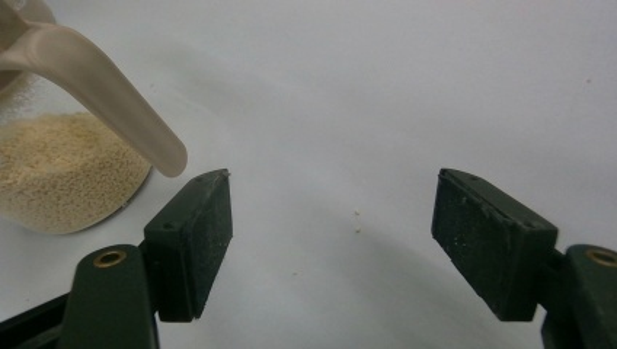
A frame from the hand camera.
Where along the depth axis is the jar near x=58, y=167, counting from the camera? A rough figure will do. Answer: 6 inches.
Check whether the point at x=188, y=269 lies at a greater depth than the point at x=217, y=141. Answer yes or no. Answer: No.
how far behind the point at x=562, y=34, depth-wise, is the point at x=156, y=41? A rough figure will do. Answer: 2 inches.
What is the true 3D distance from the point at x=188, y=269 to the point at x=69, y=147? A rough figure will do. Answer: 5 inches.
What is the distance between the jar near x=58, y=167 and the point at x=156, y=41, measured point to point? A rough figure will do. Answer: 6 inches.
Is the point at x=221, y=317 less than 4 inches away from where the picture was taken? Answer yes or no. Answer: No.
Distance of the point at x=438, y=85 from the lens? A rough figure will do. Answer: 7 inches.
